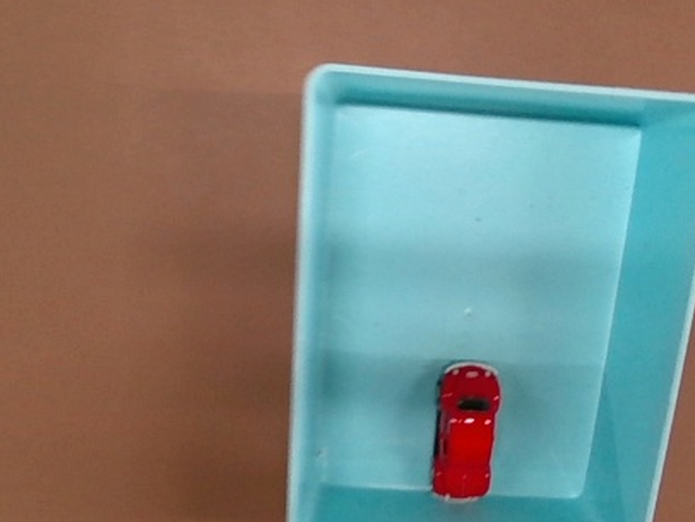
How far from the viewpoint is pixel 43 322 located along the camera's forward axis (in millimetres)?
506

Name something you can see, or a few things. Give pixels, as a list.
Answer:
- box [315, 331]

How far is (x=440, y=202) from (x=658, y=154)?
0.493ft

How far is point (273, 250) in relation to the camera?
1.612 feet

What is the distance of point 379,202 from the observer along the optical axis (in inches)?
18.96

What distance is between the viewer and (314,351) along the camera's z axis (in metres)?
0.455

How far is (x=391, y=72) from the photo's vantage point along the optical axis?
393 mm

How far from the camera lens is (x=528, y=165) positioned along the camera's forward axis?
1.552 feet

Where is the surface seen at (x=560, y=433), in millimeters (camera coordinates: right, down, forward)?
(168, 136, 505)

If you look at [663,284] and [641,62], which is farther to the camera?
[641,62]

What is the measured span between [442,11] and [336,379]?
274 mm

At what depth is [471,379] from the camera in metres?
0.471

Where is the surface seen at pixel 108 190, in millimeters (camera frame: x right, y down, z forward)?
(-170, -49, 488)

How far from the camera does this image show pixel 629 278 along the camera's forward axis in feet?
1.539

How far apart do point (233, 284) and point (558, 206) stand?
0.803 feet

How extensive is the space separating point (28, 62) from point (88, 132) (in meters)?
0.059

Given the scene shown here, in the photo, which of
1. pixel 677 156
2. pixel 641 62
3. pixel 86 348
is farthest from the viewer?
pixel 86 348

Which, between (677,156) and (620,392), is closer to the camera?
(677,156)
